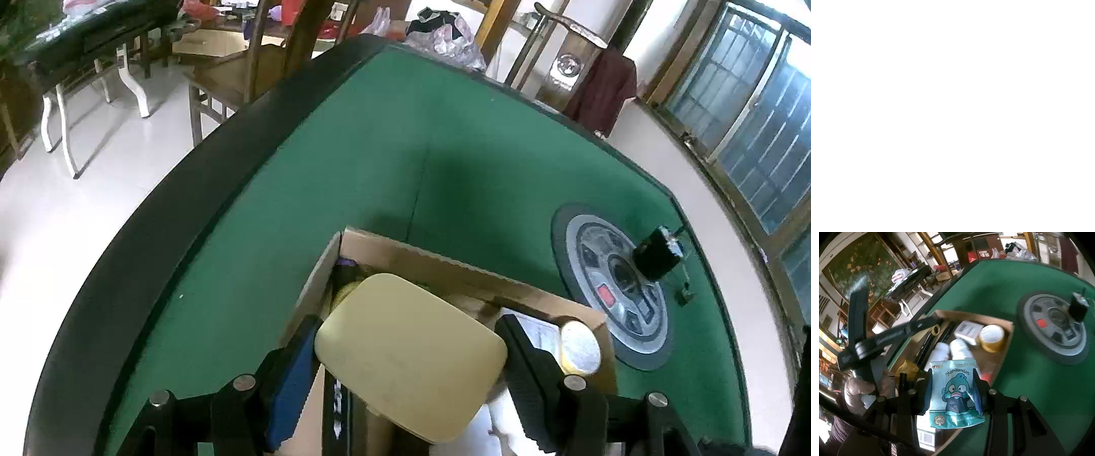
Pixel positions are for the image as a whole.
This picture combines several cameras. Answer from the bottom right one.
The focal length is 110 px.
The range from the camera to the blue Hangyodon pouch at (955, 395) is 96 mm.
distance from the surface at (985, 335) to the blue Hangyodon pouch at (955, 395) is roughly 108 mm
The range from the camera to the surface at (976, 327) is 183 mm.
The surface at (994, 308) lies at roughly 234 mm from the camera.
